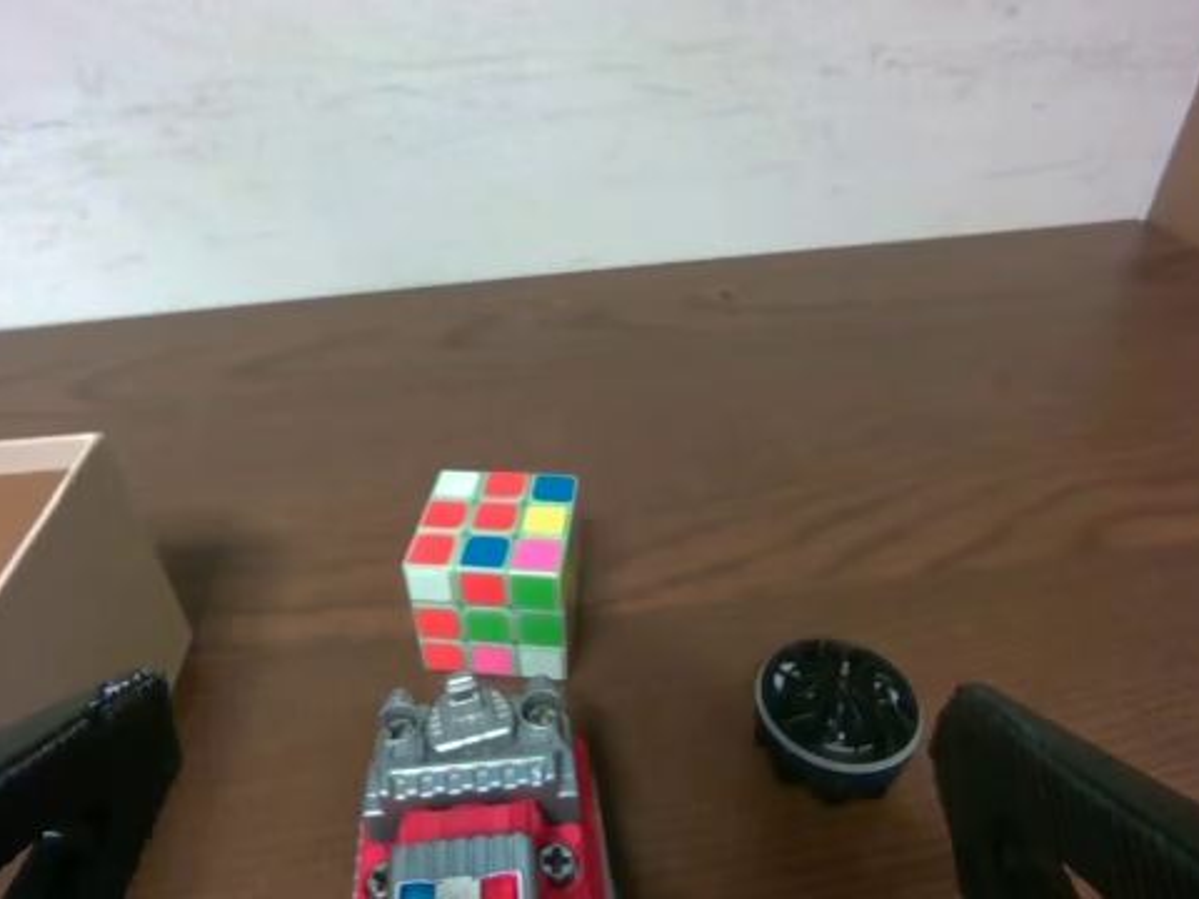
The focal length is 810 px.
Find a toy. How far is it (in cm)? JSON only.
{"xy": [483, 820], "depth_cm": 18.7}
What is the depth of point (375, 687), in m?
0.30
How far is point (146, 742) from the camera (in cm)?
9.0
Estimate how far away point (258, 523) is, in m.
0.39
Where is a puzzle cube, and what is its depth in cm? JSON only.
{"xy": [488, 565], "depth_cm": 27.3}
